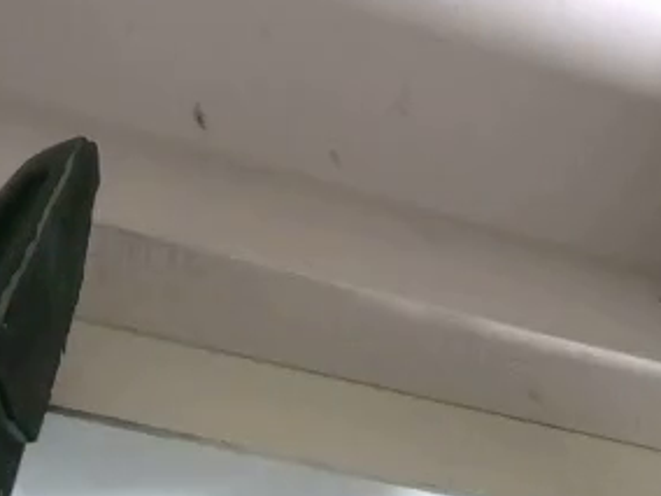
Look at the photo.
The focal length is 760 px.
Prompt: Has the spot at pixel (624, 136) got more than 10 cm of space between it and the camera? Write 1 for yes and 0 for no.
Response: 1

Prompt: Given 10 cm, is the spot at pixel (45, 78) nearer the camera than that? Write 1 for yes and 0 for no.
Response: 0

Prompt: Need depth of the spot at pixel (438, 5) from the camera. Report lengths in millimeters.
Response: 269 mm

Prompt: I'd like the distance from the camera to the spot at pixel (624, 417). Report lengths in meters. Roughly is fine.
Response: 0.15 m

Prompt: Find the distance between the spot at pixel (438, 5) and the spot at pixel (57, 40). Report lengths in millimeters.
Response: 135 mm

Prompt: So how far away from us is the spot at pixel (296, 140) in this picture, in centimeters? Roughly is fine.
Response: 27 cm

